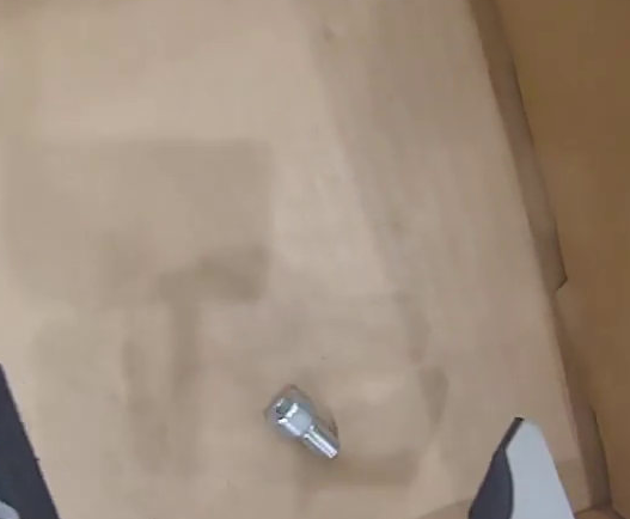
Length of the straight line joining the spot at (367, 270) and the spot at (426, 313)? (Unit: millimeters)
approx 20 millimeters

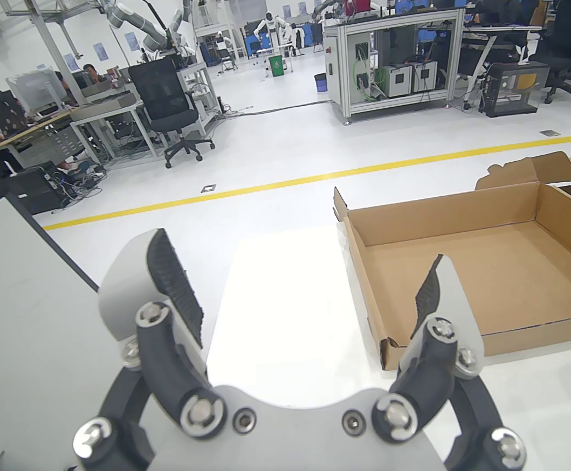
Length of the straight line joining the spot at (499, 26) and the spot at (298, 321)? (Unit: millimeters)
approx 3547 millimeters

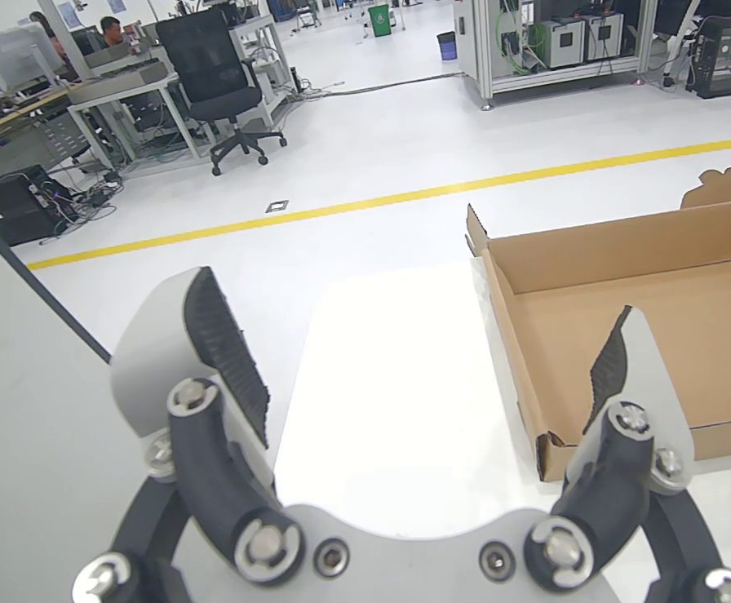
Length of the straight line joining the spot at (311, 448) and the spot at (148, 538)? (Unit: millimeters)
approx 285 millimeters

